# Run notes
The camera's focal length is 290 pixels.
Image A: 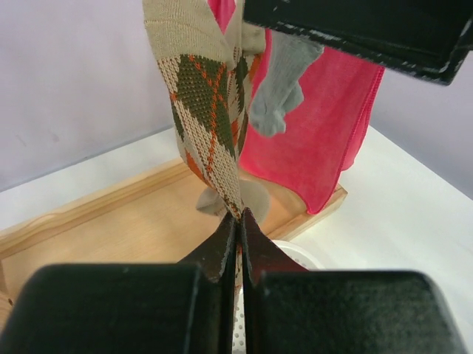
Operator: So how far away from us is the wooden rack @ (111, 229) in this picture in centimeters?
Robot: 49.8 cm
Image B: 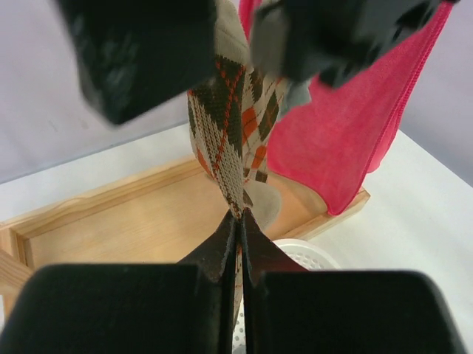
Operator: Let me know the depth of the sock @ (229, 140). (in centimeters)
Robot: 12.7 cm
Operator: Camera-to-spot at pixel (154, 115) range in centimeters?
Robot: 63.7 cm
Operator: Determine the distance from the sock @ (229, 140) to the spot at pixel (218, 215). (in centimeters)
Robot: 41.0 cm
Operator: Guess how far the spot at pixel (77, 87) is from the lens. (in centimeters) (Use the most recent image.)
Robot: 51.1 cm
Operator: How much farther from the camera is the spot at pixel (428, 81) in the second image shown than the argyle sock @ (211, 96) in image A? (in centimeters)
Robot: 55.1 cm
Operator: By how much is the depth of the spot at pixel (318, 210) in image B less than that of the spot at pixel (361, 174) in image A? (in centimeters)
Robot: 9.5 cm
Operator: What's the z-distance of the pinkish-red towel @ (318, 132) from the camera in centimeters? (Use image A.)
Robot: 42.7 cm
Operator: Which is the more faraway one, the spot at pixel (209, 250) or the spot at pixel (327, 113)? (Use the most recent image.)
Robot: the spot at pixel (327, 113)
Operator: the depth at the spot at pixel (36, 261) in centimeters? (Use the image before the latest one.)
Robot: 45.1 cm
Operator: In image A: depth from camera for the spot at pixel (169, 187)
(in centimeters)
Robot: 56.4 cm
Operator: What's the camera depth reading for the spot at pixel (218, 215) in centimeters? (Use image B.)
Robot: 52.6 cm
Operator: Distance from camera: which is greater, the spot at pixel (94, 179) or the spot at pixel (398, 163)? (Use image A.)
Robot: the spot at pixel (398, 163)
